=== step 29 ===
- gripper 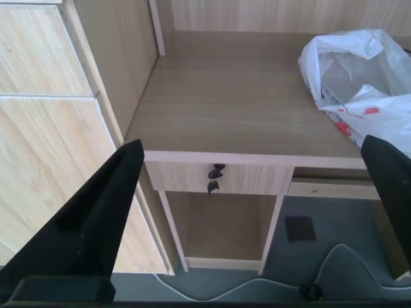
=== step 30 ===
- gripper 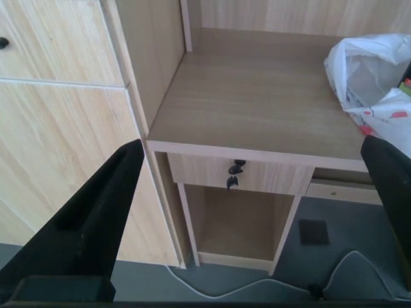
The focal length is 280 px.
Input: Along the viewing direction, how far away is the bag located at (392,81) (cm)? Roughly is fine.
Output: 62 cm
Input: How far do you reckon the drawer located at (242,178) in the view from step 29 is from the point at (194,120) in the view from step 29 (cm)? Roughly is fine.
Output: 15 cm
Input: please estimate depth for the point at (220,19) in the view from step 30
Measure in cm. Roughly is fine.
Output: 80 cm
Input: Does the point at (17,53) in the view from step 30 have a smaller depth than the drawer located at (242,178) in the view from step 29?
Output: yes
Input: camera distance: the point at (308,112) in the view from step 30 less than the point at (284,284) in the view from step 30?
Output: yes
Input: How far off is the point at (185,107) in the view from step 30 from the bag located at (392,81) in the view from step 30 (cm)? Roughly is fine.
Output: 48 cm
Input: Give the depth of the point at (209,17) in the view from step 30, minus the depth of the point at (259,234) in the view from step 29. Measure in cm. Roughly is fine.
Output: -21 cm
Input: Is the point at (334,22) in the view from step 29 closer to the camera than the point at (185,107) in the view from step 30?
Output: no
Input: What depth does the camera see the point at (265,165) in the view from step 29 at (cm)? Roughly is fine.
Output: 51 cm
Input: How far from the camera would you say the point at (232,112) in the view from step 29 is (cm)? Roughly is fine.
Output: 57 cm
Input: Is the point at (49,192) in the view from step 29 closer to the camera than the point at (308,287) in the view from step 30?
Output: yes
